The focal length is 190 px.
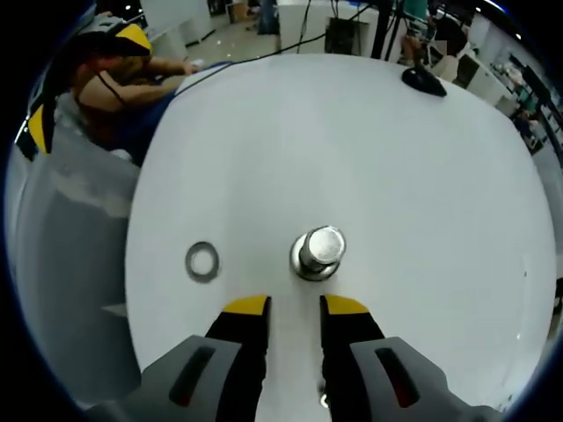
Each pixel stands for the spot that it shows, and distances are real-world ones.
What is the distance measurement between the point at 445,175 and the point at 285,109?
0.207 metres

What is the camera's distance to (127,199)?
0.607 ft

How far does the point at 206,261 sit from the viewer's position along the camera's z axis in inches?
5.65

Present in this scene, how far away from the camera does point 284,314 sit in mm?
126

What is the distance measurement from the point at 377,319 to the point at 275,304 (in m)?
0.082

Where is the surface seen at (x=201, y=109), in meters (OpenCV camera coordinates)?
(-0.122, -0.150, 0.214)

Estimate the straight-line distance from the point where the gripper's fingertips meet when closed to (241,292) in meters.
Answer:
0.041

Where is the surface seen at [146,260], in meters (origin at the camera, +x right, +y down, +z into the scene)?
(-0.145, 0.047, 0.147)

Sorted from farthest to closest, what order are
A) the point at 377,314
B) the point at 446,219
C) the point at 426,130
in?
the point at 426,130 → the point at 446,219 → the point at 377,314

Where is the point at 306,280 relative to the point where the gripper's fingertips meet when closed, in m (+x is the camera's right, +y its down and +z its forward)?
(0.010, -0.012, 0.008)

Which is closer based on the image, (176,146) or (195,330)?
(195,330)

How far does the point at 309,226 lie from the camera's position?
0.486ft

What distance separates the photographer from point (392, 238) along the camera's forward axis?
139 mm

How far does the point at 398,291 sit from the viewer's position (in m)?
0.124

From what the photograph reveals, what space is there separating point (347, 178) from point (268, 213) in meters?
0.077

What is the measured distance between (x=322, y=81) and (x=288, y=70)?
0.206ft

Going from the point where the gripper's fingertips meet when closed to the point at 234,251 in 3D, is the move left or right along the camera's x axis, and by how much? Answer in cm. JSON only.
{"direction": "left", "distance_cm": 4.7}

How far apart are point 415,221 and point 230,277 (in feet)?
0.551

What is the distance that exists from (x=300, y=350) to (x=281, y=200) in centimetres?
12.4

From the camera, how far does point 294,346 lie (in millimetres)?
116

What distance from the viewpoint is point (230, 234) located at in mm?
150

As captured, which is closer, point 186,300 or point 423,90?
point 186,300

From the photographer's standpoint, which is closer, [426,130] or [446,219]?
[446,219]

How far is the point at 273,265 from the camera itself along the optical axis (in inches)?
5.50

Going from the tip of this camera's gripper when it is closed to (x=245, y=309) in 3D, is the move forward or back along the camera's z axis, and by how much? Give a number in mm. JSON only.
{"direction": "back", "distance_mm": 41}

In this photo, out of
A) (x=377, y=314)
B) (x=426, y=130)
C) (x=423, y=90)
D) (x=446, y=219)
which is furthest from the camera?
(x=423, y=90)

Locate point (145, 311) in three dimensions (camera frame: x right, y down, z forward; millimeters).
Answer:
(-144, 98, 129)
